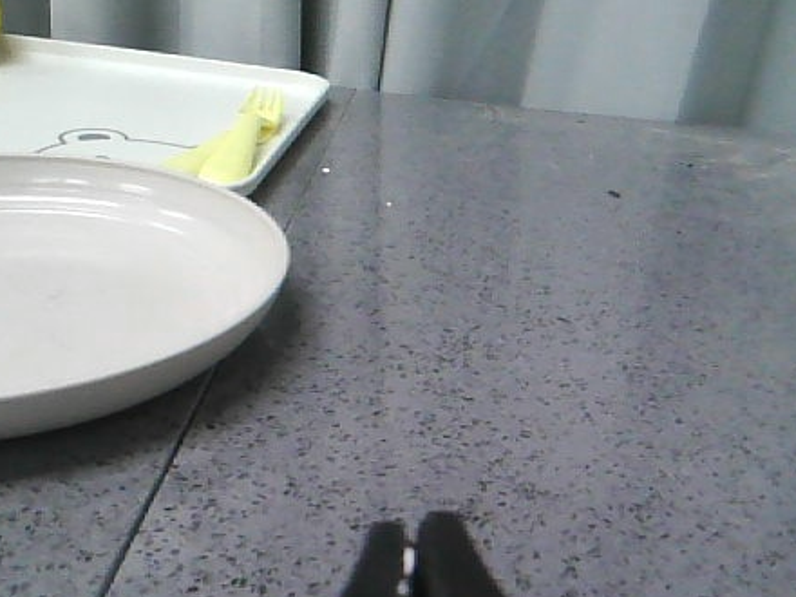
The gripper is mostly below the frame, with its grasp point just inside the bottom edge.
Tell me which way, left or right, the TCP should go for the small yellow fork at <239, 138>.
For alignment with the small yellow fork at <239, 138>, the direction of travel is left.
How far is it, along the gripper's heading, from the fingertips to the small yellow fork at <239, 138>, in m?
The small yellow fork at <239, 138> lies ahead of the gripper tips, along the gripper axis, by 0.39 meters.
